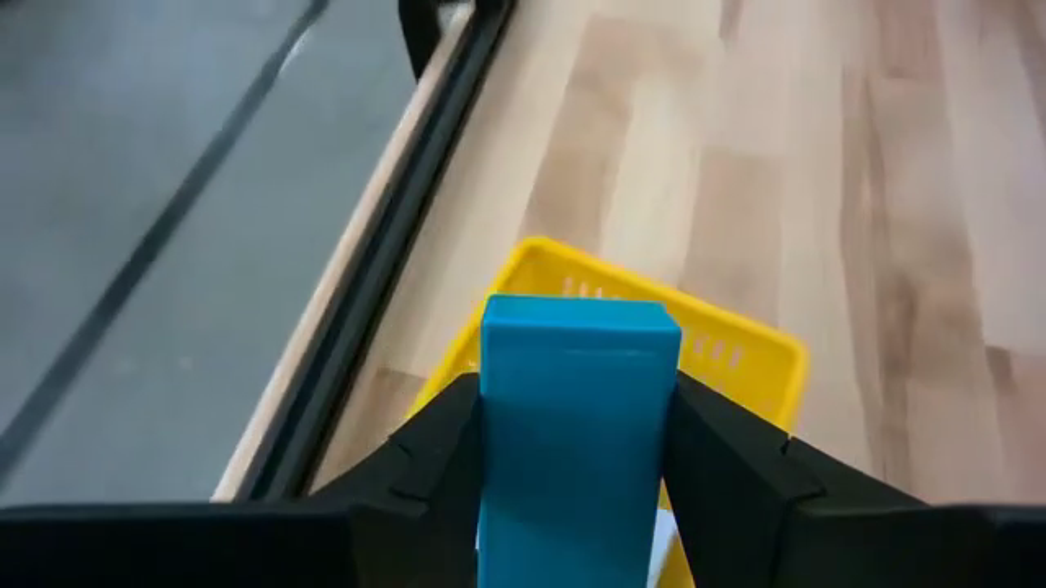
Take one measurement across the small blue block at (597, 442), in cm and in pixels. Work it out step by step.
Real span: about 3.1 cm
Opposite edges: (485, 441), (661, 443)
Span in pixels = sqrt((661 - 485)^2 + (443 - 441)^2) = 176 px
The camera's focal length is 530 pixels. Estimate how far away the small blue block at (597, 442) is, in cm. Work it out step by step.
Depth = focal length * real span / span in pixels = 530 * 3.1 / 176 = 9.3 cm
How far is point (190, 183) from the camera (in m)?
1.498
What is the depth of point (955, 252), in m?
0.252
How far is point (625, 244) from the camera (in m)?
0.270
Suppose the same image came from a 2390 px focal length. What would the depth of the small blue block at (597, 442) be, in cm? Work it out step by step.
Depth = focal length * real span / span in pixels = 2390 * 3.1 / 176 = 42.1 cm
